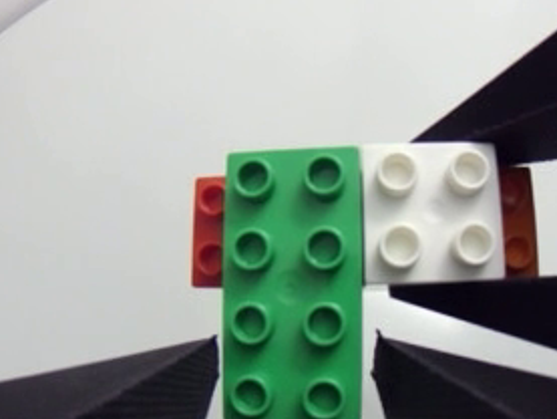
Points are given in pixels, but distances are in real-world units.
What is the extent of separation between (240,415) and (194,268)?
40 millimetres

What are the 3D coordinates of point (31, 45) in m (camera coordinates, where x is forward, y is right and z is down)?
(0.457, -0.291, -0.194)

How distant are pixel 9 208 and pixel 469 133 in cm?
35.3

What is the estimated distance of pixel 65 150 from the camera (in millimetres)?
360

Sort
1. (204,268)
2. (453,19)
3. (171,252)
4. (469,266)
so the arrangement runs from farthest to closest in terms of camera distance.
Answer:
1. (453,19)
2. (171,252)
3. (204,268)
4. (469,266)

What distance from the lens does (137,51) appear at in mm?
428

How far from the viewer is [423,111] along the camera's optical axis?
0.369 m

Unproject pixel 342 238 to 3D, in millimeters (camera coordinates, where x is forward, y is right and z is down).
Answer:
(92, 13, 6)

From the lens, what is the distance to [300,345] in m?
0.092

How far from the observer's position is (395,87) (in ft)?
1.265

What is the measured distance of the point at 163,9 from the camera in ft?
1.545

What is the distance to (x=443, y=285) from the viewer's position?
97 mm

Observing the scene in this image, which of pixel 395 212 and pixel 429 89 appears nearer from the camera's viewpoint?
pixel 395 212

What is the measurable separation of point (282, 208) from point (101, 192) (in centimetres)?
27.2

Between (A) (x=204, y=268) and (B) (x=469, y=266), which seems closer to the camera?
(B) (x=469, y=266)

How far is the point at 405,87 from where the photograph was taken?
1.268ft

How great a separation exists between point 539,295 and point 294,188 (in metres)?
0.056

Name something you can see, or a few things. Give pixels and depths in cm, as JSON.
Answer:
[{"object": "green brick", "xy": [296, 283], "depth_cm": 9.5}]
